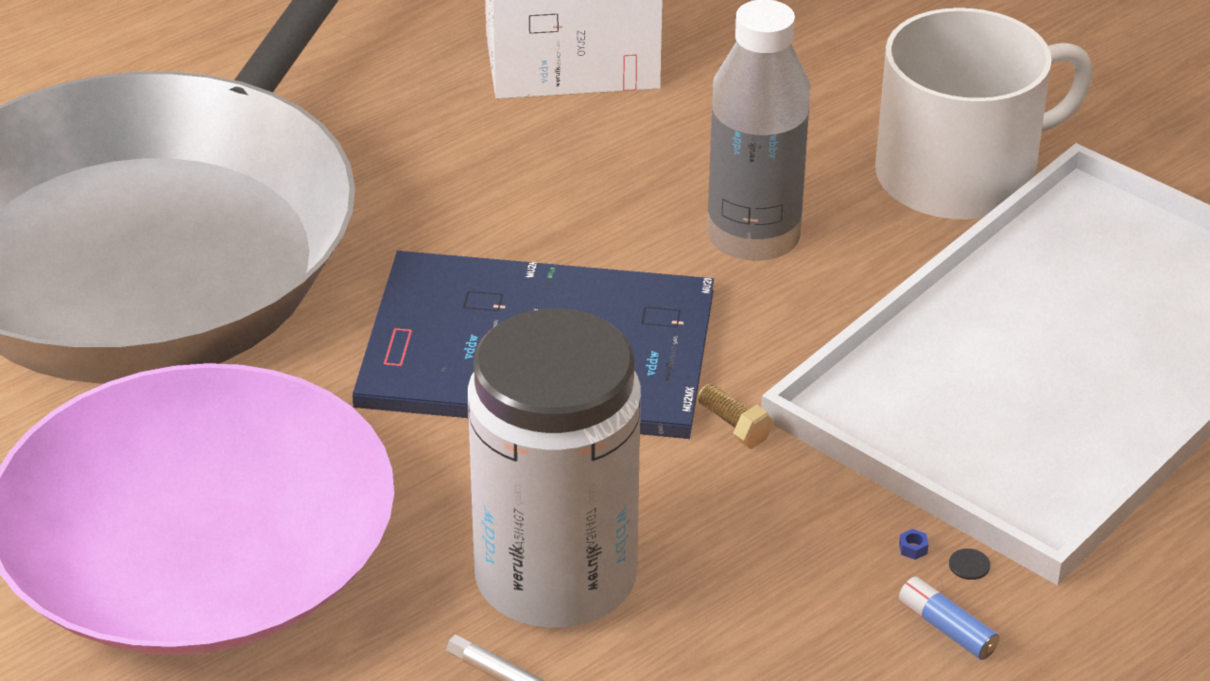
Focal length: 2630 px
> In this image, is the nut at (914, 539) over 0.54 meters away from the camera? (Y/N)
Y.
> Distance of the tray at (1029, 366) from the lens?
1.36 meters.
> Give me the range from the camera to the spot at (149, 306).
1.39 meters.
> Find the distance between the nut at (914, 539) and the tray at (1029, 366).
0.15 meters.
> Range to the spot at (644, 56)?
1.53 meters.
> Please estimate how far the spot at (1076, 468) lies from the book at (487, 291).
0.32 meters.
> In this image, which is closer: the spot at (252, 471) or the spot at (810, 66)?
The spot at (252, 471).
